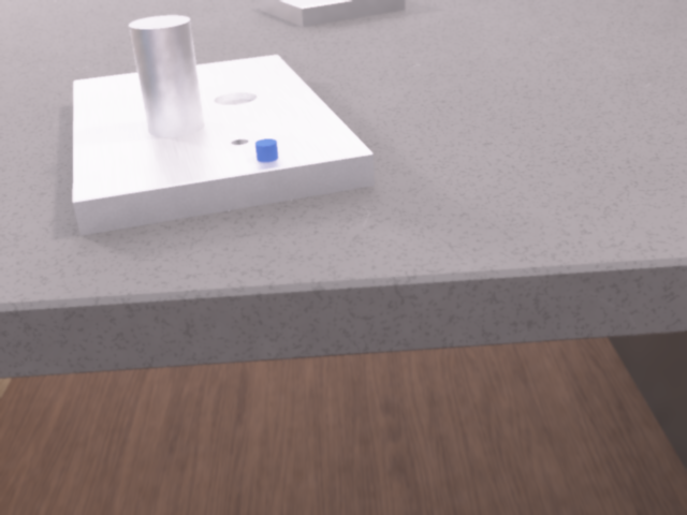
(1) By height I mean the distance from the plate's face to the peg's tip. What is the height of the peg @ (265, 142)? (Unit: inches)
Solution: 0.3
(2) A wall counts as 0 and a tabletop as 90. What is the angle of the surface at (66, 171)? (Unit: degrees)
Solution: 90
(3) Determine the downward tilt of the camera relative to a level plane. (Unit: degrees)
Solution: 28
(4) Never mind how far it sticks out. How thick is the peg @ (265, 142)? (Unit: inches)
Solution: 0.4
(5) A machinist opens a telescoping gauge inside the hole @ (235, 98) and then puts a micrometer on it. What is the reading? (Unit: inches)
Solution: 0.9
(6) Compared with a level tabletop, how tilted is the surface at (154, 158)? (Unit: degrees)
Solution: 0
